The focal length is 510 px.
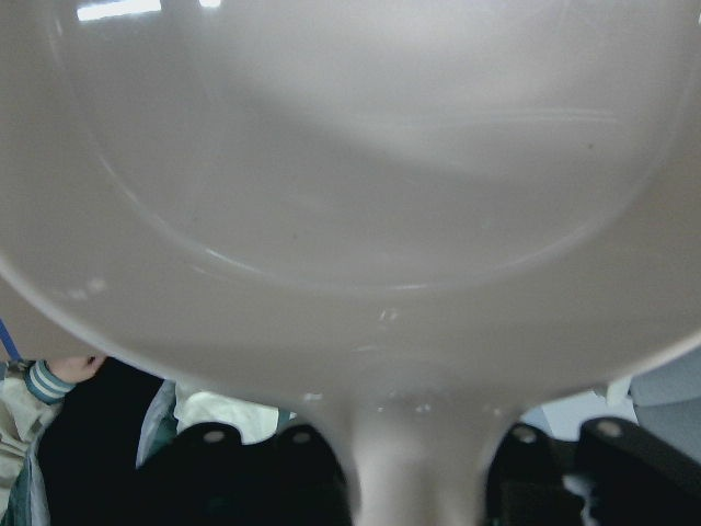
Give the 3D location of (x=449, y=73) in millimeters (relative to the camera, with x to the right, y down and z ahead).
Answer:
(31, -65, 176)

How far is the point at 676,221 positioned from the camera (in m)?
0.170

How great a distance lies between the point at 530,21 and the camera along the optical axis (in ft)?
0.564

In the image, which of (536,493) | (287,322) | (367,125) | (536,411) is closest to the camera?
(536,493)

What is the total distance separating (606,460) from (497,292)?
7.8 centimetres

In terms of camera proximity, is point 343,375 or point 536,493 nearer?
point 536,493

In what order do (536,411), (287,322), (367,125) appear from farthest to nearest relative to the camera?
(367,125) → (287,322) → (536,411)

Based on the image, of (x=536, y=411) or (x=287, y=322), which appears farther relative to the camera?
(x=287, y=322)

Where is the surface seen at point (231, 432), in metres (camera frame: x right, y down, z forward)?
(-0.027, 0.035, 0.106)

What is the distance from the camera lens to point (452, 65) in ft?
0.576

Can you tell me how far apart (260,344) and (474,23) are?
0.126m

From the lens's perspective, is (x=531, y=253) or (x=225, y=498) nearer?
(x=225, y=498)

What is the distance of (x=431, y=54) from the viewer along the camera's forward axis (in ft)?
0.572

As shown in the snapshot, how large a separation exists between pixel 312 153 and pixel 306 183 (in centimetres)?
1.1

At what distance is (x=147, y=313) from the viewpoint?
0.472 feet

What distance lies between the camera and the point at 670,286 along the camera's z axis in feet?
0.510

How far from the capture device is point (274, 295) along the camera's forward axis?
17.1 cm

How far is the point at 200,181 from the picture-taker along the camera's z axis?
7.01 inches

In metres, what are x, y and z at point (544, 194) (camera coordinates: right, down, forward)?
(0.066, -0.024, 0.183)

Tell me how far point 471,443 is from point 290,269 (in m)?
0.089

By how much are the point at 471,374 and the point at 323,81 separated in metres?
0.109

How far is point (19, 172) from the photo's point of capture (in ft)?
0.476

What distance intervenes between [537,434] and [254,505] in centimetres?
6.2
